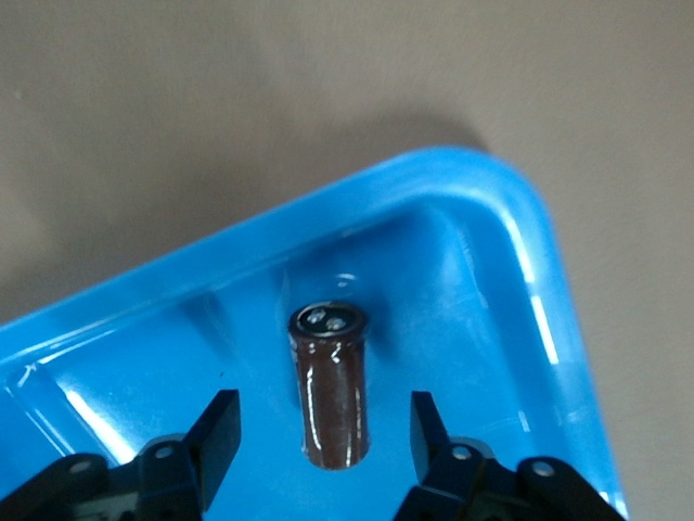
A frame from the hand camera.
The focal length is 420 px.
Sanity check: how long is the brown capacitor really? I'd say 6.8 cm.
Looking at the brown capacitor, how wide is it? Roughly 2.5 cm.
